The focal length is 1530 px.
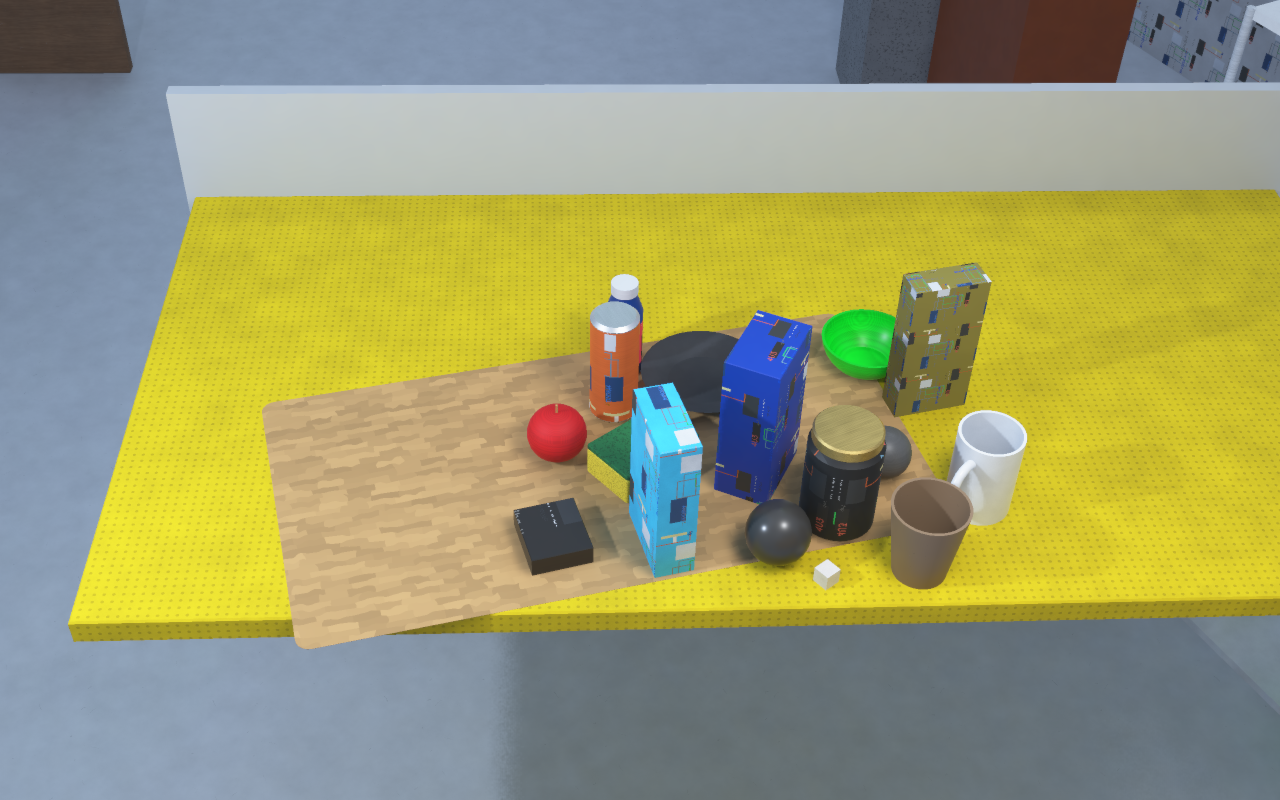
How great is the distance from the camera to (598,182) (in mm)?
2010

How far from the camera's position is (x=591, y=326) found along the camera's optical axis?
1.614 metres

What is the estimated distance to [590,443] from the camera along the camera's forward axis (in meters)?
1.603

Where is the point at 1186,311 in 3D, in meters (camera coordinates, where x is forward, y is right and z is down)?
(1.863, 0.665, -0.108)

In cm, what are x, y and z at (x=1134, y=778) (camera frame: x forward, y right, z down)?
(235.6, 76.1, 58.2)

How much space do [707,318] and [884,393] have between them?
240 mm

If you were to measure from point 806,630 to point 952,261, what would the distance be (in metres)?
0.852

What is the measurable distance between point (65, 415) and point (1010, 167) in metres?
1.844

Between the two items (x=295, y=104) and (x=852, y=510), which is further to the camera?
(x=295, y=104)

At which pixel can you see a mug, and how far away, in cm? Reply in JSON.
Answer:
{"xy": [986, 469], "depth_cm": 153.1}

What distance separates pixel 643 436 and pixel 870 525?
27.1 centimetres

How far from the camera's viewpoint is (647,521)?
1.505 meters

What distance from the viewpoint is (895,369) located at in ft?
5.505

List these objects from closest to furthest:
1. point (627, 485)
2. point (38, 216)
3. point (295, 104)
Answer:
point (627, 485)
point (295, 104)
point (38, 216)

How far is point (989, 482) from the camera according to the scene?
154.2 centimetres

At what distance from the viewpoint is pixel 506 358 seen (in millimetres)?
1765

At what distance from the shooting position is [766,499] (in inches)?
62.52

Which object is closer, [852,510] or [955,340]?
[852,510]
